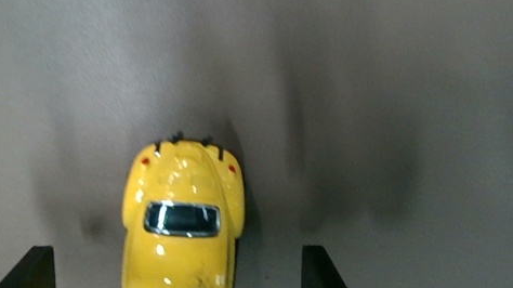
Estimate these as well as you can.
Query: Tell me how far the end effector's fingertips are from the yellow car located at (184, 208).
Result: About 0.039 m from the yellow car located at (184, 208).
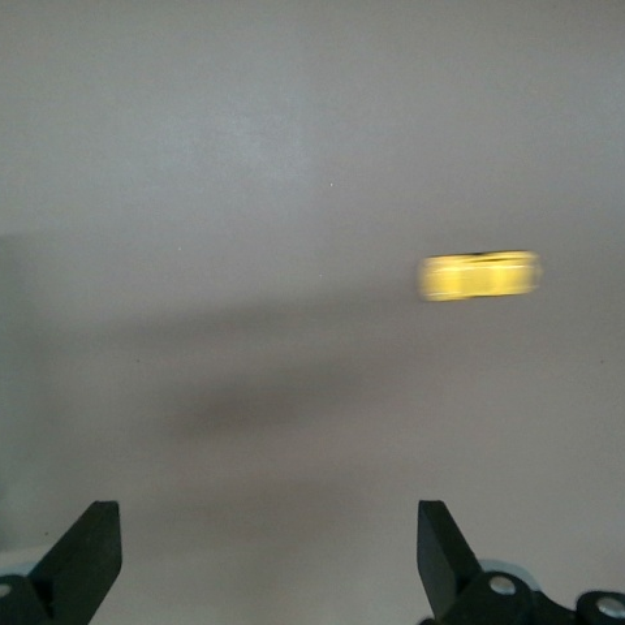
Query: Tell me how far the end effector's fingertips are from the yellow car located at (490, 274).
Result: About 0.427 m from the yellow car located at (490, 274).
